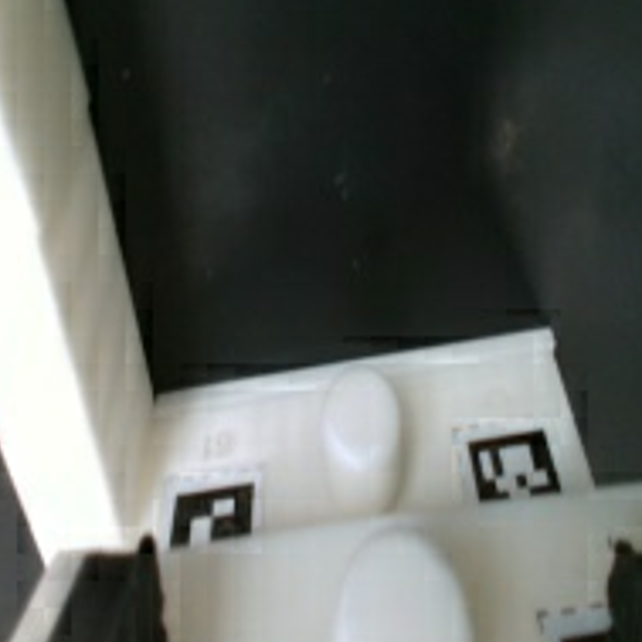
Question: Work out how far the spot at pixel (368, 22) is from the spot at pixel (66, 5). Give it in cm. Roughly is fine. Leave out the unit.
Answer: 6

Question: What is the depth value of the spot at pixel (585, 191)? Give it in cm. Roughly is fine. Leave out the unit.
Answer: 14

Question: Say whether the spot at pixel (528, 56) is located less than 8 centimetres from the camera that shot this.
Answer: no

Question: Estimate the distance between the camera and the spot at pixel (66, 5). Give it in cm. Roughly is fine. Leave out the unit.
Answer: 12

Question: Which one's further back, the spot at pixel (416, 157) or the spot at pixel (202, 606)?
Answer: spot at pixel (416, 157)

